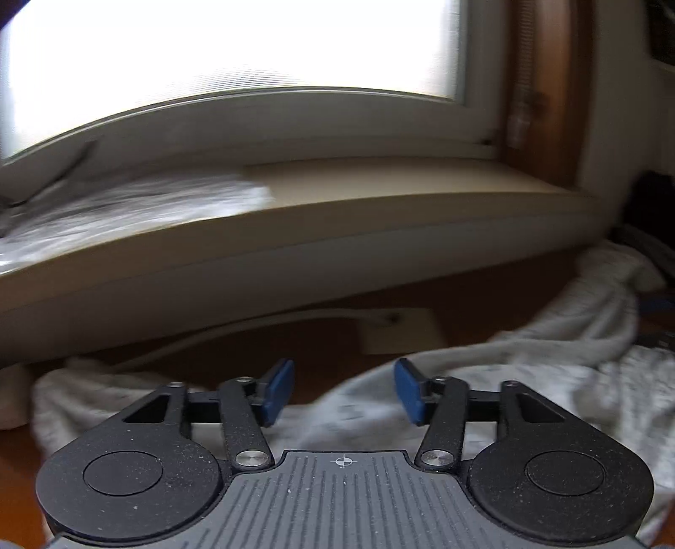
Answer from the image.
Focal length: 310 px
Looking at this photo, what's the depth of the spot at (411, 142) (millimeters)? 345 mm
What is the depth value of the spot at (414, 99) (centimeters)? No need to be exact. 32 cm
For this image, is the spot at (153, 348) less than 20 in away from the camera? Yes
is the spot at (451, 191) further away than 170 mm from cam Yes
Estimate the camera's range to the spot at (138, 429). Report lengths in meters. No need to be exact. 0.06 m
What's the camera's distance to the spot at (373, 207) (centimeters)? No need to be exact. 22 cm
